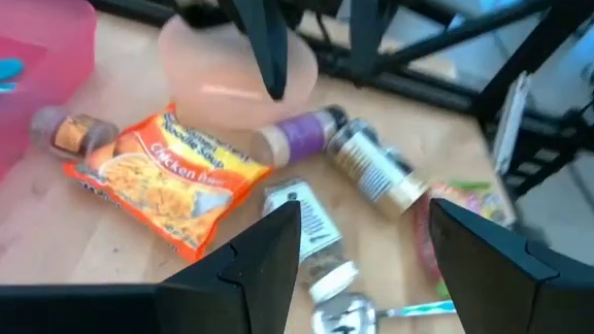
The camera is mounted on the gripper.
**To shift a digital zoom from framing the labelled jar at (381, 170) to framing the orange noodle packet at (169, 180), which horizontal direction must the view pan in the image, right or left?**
left

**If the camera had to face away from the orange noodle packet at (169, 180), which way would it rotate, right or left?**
right

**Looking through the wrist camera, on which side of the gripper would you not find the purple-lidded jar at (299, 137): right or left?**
right

